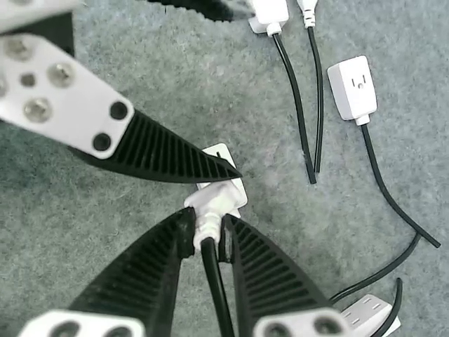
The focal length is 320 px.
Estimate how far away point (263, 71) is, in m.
0.270
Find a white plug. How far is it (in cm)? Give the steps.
Position in the image: (349, 76)
Opposite edges: (345, 60), (362, 124)
Apparent span = √((362 − 345)² + (124 − 60)²) = 66 px
True span ≈ 5.6 cm
Depth = focal length × true span ÷ apparent span = 320 × 5.6 ÷ 66 = 27.2 cm
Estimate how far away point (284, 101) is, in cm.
27.2
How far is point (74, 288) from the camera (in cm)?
21.8
